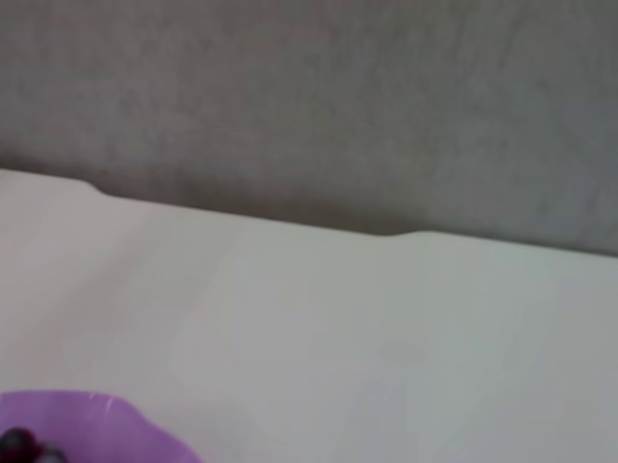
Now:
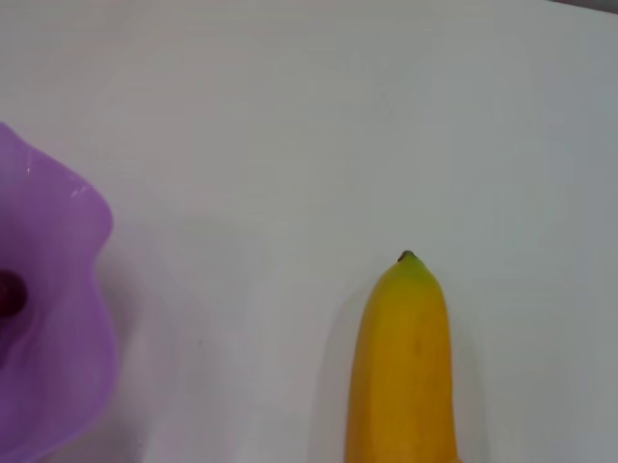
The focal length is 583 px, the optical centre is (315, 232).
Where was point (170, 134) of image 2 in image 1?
[235, 386]
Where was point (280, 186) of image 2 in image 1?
[322, 428]
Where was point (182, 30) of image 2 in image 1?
[241, 293]
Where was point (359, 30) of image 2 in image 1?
[377, 282]
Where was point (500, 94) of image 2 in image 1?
[493, 333]
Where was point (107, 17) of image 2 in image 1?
[185, 286]
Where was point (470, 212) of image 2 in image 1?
[475, 445]
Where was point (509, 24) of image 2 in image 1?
[497, 269]
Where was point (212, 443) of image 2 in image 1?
out of view
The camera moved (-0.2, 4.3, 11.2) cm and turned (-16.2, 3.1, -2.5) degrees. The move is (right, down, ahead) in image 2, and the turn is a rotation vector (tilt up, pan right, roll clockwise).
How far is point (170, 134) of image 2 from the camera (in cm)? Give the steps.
In image 1: (235, 386)
Lens distortion: small
Without the rotation = (235, 386) rotated by (16.2, -3.1, 2.5) degrees = (203, 214)
Shift in y = 214 - 134 = 80 px
Pixels from centre = 214 - 232 = -18 px
Depth = (focal length * move down - pixels from centre * move ahead) / shift = (583 * 4.3 - (-18) * 11.2) / 80 = (2506.9 - (-201.6)) / 80 = 2708.5 / 80 = 33.9 cm
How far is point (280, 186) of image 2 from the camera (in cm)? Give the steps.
In image 1: (322, 428)
Lens distortion: small
Without the rotation = (322, 428) rotated by (16.2, -3.1, 2.5) degrees = (286, 256)
Shift in y = 256 - 186 = 70 px
Pixels from centre = 256 - 232 = 24 px
Depth = (focal length * move down - pixels from centre * move ahead) / shift = (583 * 4.3 - 24 * 11.2) / 70 = (2506.9 - 268.8) / 70 = 2238.1 / 70 = 32.0 cm
